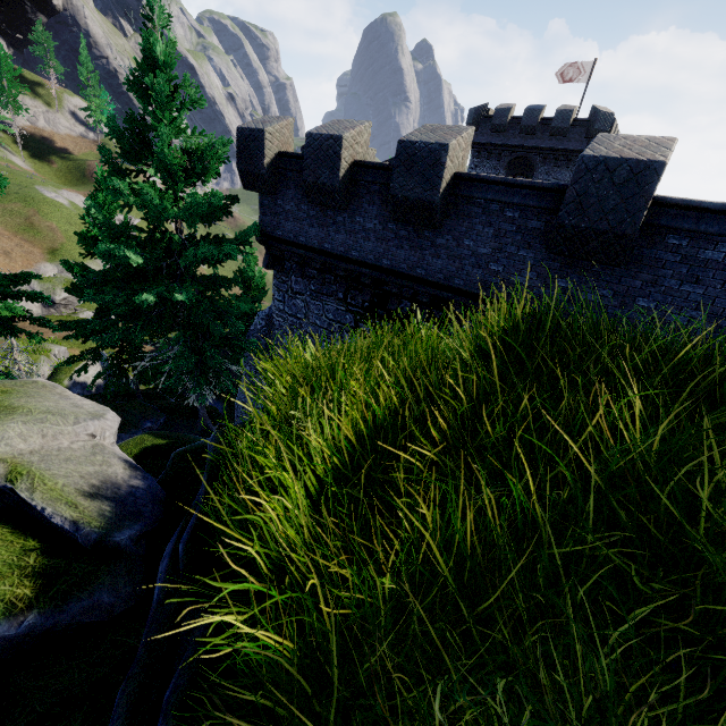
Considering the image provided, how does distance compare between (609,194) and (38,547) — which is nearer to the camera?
(38,547)

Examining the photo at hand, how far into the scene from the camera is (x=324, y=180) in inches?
397

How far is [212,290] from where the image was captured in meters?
13.3

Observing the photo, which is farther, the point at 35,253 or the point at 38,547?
the point at 35,253

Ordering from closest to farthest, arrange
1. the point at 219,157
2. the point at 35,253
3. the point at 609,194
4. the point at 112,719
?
the point at 112,719 → the point at 609,194 → the point at 219,157 → the point at 35,253

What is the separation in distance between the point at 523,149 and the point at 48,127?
7620 cm

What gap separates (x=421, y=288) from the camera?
10008 mm

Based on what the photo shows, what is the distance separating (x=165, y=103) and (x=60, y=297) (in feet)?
108

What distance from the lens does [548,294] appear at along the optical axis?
8.16m

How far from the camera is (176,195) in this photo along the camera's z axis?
10602mm

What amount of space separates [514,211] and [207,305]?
29.7 feet

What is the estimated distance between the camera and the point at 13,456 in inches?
134

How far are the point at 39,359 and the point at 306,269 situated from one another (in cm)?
2052

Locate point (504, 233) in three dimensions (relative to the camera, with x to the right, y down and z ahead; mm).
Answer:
(3231, -2972, 8305)

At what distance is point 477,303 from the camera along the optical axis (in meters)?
9.26

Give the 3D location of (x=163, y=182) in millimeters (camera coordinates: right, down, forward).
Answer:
(-5467, -4969, 9969)

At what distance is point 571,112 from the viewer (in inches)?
1141

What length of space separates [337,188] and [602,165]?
6.21 m

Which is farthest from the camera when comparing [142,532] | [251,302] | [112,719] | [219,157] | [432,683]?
[251,302]

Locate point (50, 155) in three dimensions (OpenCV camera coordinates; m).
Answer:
(-50.58, -33.51, 58.75)

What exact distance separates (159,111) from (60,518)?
1027 cm

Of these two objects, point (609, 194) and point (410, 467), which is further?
point (609, 194)

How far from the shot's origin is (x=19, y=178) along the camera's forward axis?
46.7m
